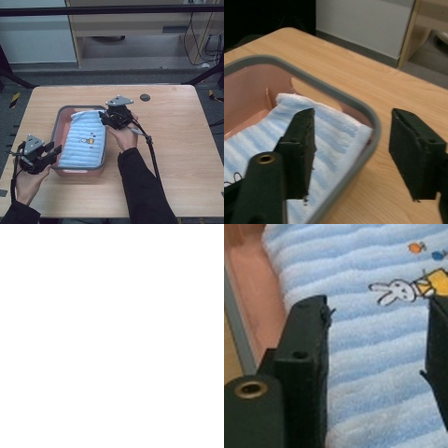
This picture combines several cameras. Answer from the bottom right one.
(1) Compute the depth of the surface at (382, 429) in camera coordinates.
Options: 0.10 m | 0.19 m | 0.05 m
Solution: 0.19 m
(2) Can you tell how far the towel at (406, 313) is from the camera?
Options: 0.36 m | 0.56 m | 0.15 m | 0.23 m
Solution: 0.23 m
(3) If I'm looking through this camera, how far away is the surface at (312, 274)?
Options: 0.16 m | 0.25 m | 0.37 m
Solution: 0.25 m
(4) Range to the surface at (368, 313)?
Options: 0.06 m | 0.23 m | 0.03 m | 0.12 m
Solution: 0.23 m
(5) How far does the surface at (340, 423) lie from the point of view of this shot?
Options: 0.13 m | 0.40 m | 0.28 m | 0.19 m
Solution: 0.19 m
